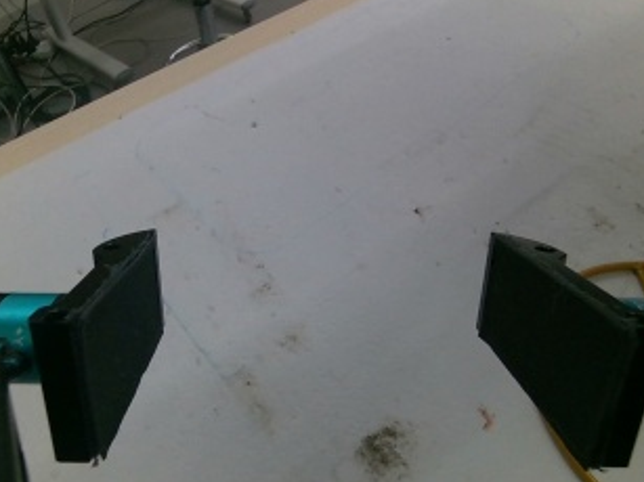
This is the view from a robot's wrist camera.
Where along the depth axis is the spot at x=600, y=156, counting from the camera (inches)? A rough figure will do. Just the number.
14
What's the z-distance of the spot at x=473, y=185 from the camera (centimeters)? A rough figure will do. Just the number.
33
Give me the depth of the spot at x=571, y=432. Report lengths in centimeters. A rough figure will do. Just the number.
8
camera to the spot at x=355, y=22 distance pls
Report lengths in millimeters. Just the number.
477
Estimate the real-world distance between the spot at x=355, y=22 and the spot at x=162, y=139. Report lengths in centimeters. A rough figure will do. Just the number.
25
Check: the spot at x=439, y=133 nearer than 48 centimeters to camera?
Yes
